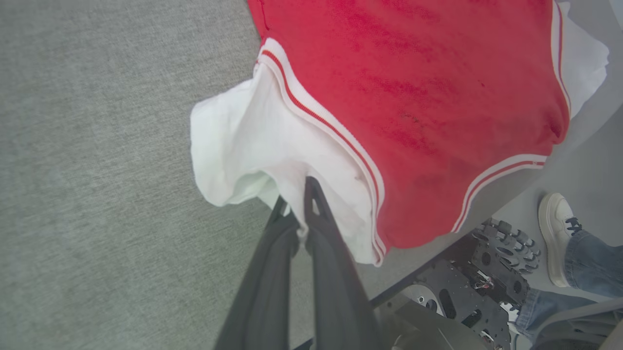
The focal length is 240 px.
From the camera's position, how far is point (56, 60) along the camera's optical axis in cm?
11.8

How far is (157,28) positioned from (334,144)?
0.406ft

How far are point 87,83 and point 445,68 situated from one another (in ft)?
0.780

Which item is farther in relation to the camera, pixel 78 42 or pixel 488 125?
pixel 488 125

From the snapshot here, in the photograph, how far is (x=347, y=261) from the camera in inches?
2.57

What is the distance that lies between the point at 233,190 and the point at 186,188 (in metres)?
0.027

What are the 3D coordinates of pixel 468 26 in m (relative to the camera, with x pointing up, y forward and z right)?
(0.123, 0.199, 0.137)

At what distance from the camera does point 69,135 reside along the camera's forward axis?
11.7 centimetres

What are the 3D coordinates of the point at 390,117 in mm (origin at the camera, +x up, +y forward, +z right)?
(35, 167, 56)

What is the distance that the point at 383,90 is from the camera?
0.167m

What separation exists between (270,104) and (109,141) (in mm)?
88

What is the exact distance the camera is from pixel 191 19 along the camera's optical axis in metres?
0.140

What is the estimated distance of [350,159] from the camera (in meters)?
0.152

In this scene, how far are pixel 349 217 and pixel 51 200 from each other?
0.520ft

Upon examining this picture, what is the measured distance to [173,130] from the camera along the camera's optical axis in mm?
132

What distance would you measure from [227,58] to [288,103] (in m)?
0.047

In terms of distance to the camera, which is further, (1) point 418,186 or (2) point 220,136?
(1) point 418,186

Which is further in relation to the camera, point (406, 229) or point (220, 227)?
point (406, 229)

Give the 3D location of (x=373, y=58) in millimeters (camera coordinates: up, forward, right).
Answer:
(78, 167, 45)

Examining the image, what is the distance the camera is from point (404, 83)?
0.567 ft

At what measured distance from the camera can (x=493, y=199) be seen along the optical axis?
22.1 centimetres
